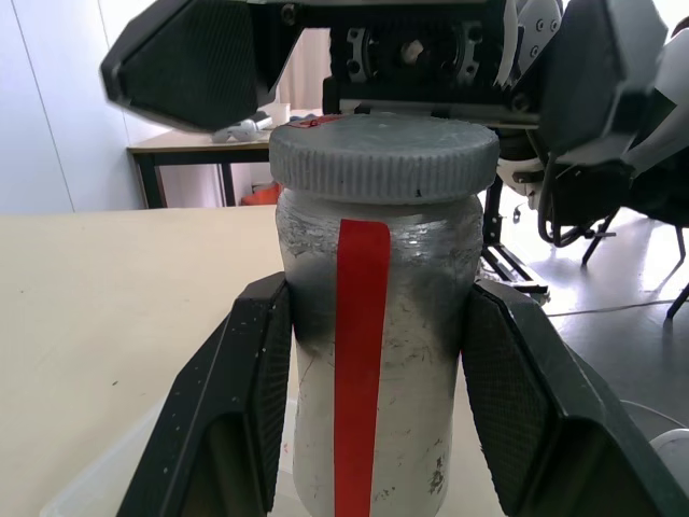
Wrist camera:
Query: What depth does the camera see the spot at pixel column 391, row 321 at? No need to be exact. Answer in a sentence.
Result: The camera is 3 inches from the spot at pixel column 391, row 321.
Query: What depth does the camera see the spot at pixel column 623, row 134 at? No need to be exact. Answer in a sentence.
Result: The camera is 3 inches from the spot at pixel column 623, row 134.
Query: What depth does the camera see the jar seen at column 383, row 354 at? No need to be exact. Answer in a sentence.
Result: The camera is 3 inches from the jar seen at column 383, row 354.
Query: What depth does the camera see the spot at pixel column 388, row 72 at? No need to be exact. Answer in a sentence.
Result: The camera is 5 inches from the spot at pixel column 388, row 72.
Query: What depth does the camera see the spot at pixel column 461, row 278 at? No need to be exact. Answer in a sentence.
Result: The camera is 3 inches from the spot at pixel column 461, row 278.
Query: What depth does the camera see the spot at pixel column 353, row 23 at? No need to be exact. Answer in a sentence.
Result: The camera is 5 inches from the spot at pixel column 353, row 23.
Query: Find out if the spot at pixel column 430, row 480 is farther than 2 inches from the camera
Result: Yes
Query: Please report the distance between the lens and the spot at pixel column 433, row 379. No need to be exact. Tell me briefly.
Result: Looks like 4 inches.
